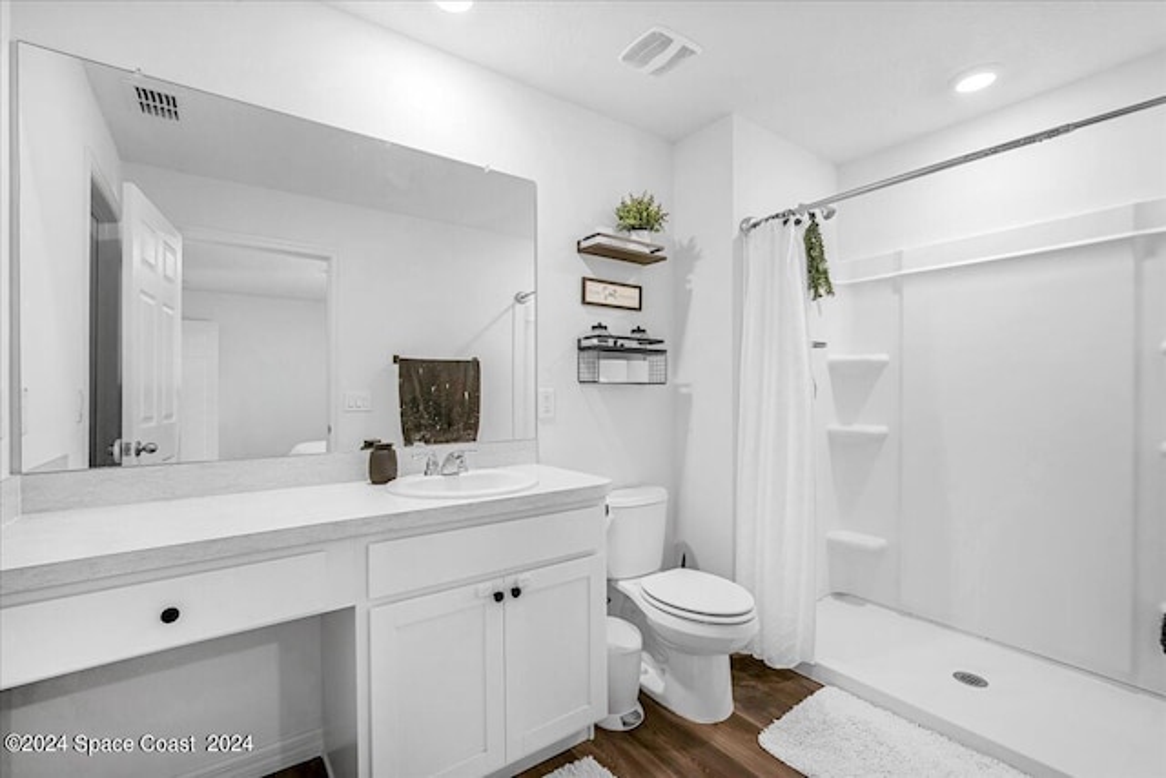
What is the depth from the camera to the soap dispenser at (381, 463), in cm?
177.1
